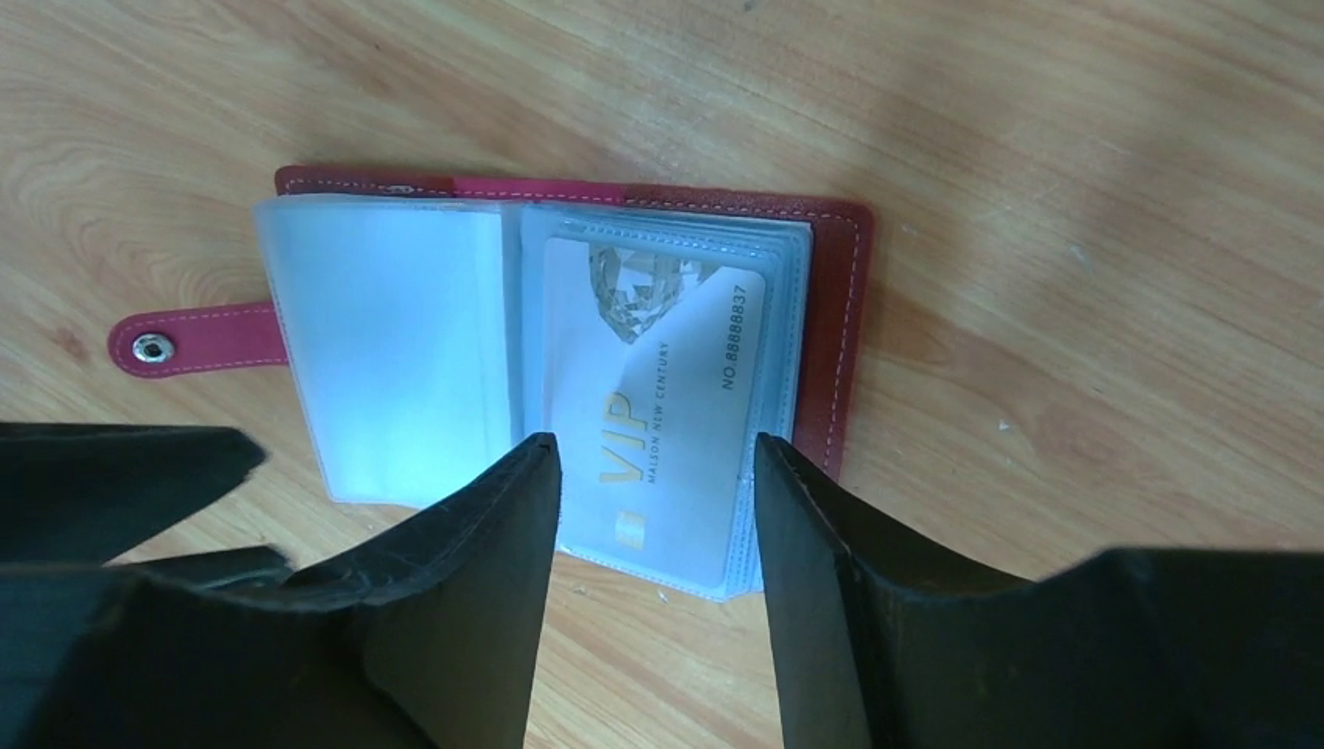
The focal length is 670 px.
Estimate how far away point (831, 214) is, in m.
0.14
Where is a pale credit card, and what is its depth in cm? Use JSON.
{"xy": [650, 312], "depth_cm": 15.3}
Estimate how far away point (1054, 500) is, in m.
0.15
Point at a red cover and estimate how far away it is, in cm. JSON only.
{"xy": [222, 336], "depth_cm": 20.0}
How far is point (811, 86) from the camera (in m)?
0.14
